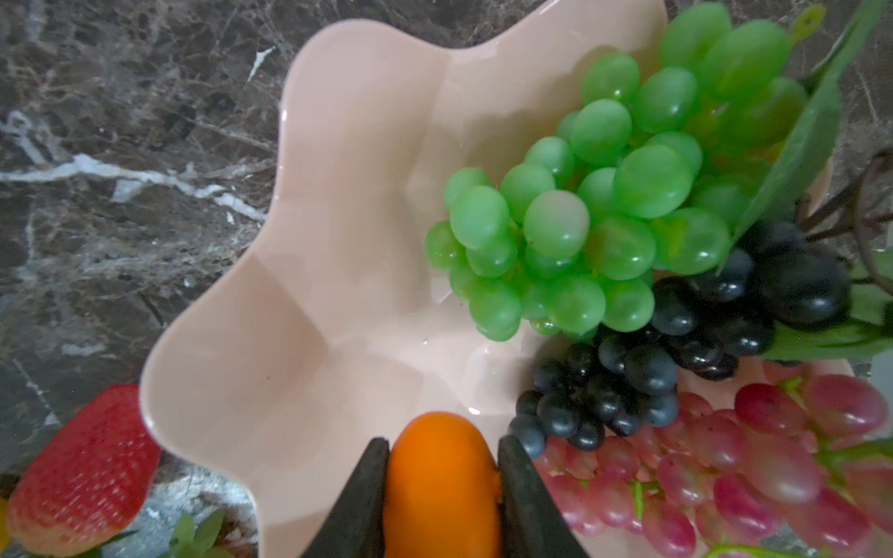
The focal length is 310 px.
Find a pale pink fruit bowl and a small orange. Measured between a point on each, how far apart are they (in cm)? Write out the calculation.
Pale pink fruit bowl: at (330, 342), depth ~ 12.5 cm
Small orange: at (442, 491), depth ~ 7.3 cm
Offset in the image plane ~ 5.1 cm
Depth offset = 12.5 - 7.3 = 5.2 cm
Distance = sqrt(offset in the image plane**2 + depth offset**2) = sqrt(5.1**2 + 5.2**2) = 7.3 cm
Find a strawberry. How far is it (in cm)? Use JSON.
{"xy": [82, 491], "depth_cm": 11.6}
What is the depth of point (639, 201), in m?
0.085
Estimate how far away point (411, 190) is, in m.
0.131
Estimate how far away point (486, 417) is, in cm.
17.0
